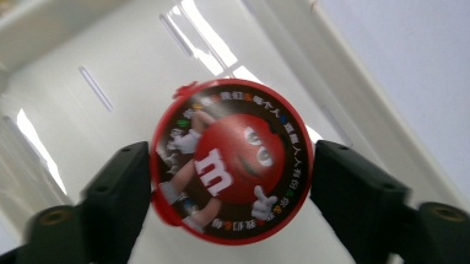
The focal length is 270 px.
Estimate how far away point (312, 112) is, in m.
0.188
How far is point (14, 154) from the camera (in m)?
0.164
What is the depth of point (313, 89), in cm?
18.8
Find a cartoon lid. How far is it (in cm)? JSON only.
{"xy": [231, 170], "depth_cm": 9.2}
